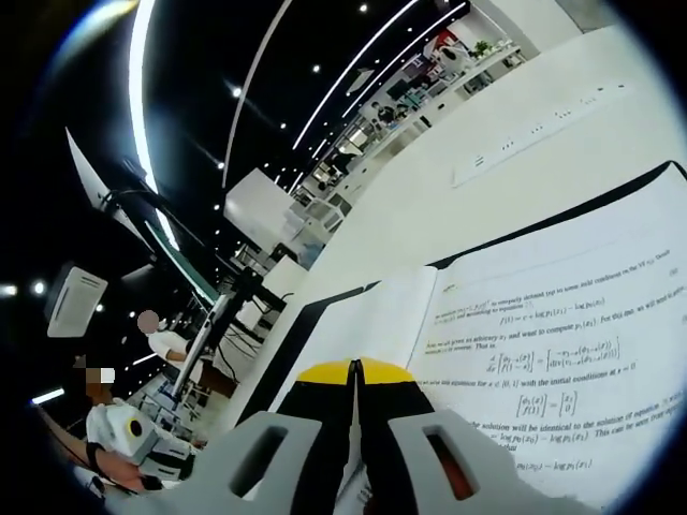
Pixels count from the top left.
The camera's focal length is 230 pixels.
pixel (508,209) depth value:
0.13m
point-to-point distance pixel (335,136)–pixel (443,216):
5.77m
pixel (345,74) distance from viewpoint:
3.76m
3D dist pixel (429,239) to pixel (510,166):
0.11m
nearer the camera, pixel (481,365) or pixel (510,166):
pixel (481,365)
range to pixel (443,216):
0.21m
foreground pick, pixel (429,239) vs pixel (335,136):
pixel (429,239)
